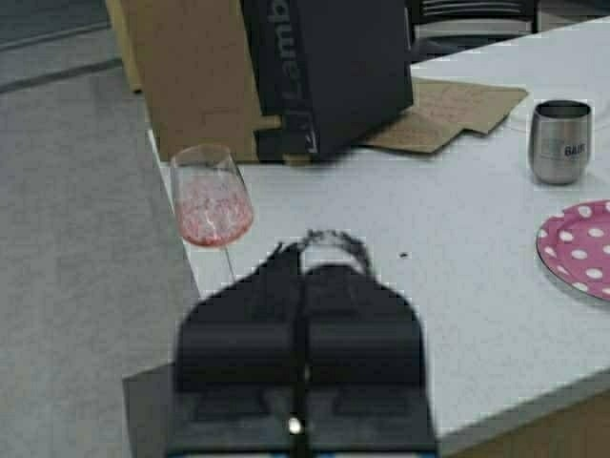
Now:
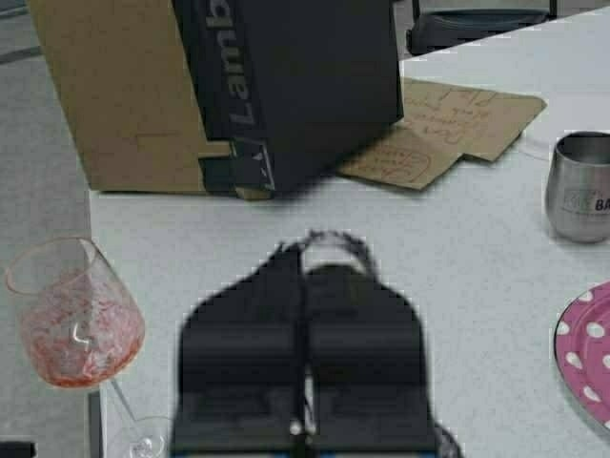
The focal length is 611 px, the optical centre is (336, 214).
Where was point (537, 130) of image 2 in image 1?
[521, 112]
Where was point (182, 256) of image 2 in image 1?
hidden
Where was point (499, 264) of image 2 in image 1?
[494, 200]
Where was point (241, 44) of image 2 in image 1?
[295, 36]
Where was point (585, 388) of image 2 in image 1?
[559, 267]
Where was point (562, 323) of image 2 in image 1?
[542, 230]
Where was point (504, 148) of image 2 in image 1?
[495, 124]
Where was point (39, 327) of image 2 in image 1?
[197, 191]
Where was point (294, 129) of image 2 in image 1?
[332, 104]
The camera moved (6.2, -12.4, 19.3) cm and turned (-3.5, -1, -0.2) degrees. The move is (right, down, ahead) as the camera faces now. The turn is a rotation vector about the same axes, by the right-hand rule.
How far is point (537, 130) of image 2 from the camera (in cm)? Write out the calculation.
Match in image 1: (521, 112)
Lens distortion: small
Without the rotation = (521, 112) rotated by (3.5, 1, 0.2) degrees = (535, 73)
Disparity in y = 73 - 130 = -57 px
Pixels from centre = 73 - 214 = -141 px
Depth = (focal length * move down - pixels from centre * move ahead) / disparity = (611 * (-12.4) - (-141) * 19.3) / (-57) = (-7576.4 - (-2721.3)) / (-57) = -4855.1 / (-57) = 85.2 cm
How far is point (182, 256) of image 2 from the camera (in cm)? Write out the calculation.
Match in image 1: hidden, so can't triangulate
Estimated depth ≈ 72.9 cm
